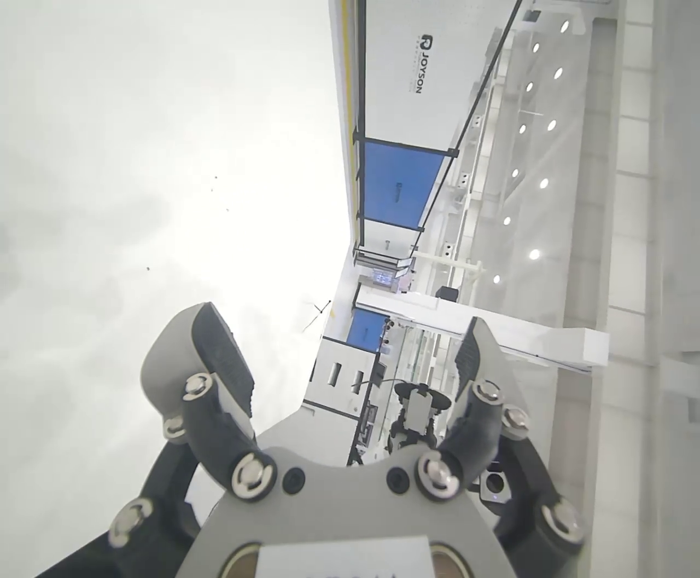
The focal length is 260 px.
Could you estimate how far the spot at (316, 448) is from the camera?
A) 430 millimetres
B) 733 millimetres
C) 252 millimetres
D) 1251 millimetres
D

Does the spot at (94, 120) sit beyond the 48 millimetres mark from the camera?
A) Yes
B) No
A

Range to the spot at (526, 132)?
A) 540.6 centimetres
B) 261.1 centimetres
A

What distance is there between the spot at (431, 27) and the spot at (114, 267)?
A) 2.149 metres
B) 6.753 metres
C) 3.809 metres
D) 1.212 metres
A

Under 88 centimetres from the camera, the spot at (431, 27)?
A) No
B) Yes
A

